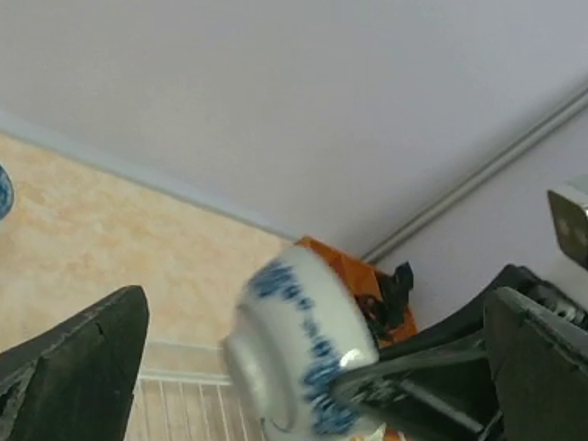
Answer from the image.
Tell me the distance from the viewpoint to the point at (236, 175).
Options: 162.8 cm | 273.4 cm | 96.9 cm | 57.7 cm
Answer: 96.9 cm
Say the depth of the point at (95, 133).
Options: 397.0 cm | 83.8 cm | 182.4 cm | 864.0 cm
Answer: 83.8 cm
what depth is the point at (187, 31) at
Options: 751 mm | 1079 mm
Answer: 751 mm
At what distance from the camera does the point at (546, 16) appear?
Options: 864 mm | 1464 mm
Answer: 864 mm
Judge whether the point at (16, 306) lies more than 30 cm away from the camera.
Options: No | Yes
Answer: Yes
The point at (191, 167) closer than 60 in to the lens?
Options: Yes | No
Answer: Yes
